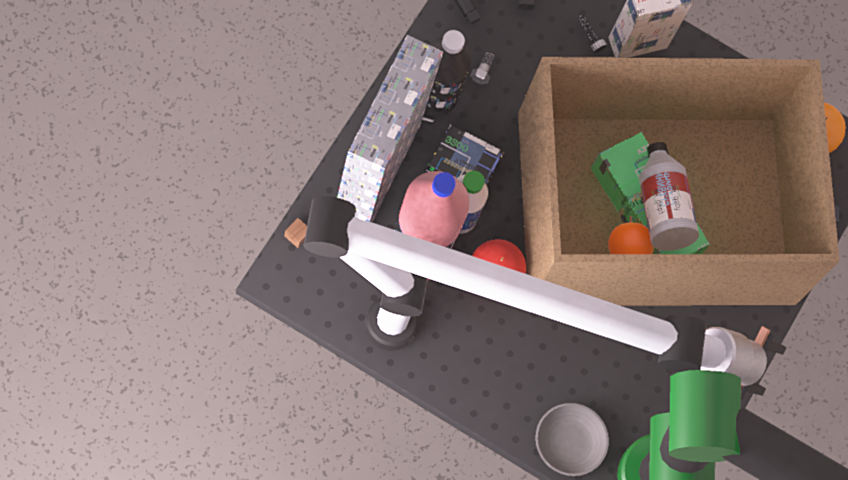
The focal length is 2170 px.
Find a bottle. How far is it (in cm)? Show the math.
Location: (434, 209)
Opposite edges: (405, 196), (465, 216)
Size in pixels = sqrt((465 - 405)^2 + (216 - 196)^2) = 63 px
Actual size ≈ 8.6 cm
Depth = focal length * actual size / size in pixels = 2170 * 8.6 / 63 = 296.2 cm
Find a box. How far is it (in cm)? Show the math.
Location: (465, 155)
Opposite edges: (438, 147), (491, 174)
Size in pixels = sqrt((491 - 438)^2 + (174 - 147)^2) = 59 px
Actual size ≈ 8.7 cm
Depth = focal length * actual size / size in pixels = 2170 * 8.7 / 59 = 320.0 cm
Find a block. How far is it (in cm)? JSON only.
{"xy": [296, 232], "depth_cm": 312.9}
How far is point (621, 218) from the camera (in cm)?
321.5
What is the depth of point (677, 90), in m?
3.16
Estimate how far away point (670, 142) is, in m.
3.26
